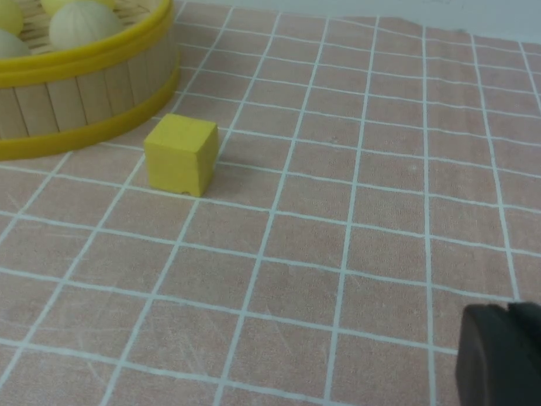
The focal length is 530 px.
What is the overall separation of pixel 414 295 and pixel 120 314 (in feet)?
0.506

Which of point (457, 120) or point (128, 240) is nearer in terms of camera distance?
point (128, 240)

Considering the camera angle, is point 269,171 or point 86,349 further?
point 269,171

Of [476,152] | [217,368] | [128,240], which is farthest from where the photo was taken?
[476,152]

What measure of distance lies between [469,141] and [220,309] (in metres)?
0.237

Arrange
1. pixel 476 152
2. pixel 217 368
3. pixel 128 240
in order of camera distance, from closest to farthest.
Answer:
1. pixel 217 368
2. pixel 128 240
3. pixel 476 152

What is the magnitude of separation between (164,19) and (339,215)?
18.7 centimetres

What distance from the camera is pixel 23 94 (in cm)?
33.2

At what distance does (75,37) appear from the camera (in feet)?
1.229

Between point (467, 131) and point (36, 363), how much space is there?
1.080ft

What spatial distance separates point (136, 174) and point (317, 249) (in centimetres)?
13.3

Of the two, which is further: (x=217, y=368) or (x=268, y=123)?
(x=268, y=123)

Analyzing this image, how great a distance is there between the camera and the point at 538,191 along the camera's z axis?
0.354m

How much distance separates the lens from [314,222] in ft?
1.067

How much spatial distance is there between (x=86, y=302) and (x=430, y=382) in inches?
6.88

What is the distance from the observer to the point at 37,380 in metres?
0.242

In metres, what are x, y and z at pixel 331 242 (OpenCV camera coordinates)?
(0.037, 0.023, 0.313)

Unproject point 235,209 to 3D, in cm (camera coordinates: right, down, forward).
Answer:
(-2.2, 0.4, 33.3)

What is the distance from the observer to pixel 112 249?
11.95 inches

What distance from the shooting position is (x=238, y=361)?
252 millimetres

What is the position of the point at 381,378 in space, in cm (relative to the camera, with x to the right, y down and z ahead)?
(5.2, 8.3, 24.7)

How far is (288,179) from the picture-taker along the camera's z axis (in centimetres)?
35.7

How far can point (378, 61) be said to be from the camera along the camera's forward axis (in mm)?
488
